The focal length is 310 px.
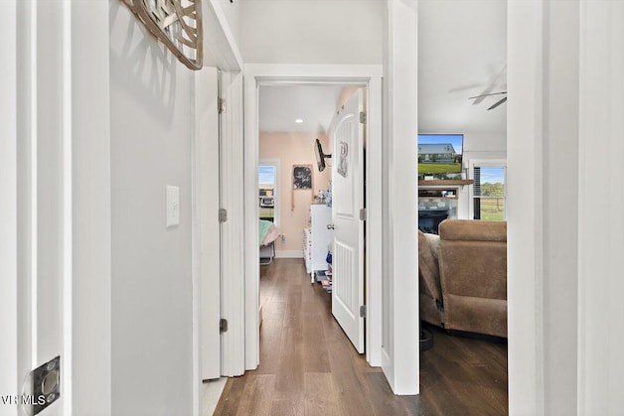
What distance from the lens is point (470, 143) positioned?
5.81m

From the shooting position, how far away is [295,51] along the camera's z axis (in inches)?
82.6

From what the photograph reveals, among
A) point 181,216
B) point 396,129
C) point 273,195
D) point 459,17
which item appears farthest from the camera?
point 273,195

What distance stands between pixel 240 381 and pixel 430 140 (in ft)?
16.4

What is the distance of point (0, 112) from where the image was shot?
312 millimetres

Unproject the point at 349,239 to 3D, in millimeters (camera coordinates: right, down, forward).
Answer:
(296, 253, 2507)

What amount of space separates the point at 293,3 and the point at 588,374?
2.34m

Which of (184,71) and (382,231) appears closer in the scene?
(184,71)

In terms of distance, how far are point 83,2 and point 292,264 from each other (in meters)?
5.32

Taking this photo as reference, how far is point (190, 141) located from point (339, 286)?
205 centimetres

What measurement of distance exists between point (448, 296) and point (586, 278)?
198cm

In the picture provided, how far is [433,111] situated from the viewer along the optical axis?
5.04 metres

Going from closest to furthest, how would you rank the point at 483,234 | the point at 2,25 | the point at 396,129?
the point at 2,25
the point at 396,129
the point at 483,234

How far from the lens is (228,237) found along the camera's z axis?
1955 millimetres

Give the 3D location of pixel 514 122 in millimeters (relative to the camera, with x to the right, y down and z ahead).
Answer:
(516, -218, 805)

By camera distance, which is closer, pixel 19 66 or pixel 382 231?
pixel 19 66

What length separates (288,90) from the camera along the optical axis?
424cm

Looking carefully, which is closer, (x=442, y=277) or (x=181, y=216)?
(x=181, y=216)

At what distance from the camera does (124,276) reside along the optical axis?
72 cm

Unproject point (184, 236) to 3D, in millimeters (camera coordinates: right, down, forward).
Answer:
(-437, 98, 1071)

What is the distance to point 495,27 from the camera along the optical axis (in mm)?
3165

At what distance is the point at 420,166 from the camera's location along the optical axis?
219 inches

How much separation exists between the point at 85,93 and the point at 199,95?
1573mm
